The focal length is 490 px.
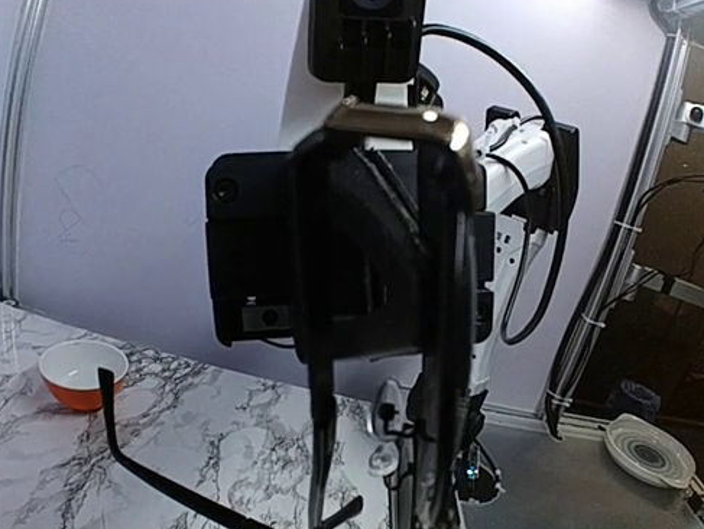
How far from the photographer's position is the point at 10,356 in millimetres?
582

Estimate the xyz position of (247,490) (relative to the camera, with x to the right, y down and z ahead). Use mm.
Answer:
(-116, 244, 485)

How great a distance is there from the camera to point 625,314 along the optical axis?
2561mm

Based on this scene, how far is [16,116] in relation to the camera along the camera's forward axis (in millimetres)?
684

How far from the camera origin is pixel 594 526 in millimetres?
521

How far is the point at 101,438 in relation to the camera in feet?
1.62

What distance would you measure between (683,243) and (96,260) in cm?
263.3

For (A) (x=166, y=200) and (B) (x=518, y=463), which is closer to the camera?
(B) (x=518, y=463)

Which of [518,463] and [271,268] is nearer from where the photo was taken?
[271,268]

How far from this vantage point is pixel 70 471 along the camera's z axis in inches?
16.87

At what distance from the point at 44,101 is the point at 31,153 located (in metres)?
0.09

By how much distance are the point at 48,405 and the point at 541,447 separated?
0.71 metres

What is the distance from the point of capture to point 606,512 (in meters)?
0.55

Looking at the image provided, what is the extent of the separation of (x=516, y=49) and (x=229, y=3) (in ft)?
1.39

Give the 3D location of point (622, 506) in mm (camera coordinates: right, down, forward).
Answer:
(385, 345, 565)

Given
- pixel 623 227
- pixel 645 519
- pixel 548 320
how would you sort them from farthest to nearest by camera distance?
pixel 548 320 → pixel 623 227 → pixel 645 519

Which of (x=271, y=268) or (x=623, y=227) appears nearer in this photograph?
(x=271, y=268)

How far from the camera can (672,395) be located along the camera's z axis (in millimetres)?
2681

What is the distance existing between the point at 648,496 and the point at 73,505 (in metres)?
0.77

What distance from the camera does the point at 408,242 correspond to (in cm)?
9.1

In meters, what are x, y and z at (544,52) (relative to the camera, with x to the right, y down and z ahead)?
(0.276, -0.314, 0.633)

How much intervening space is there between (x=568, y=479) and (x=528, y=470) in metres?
0.07

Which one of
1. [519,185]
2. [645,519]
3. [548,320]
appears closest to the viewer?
[519,185]
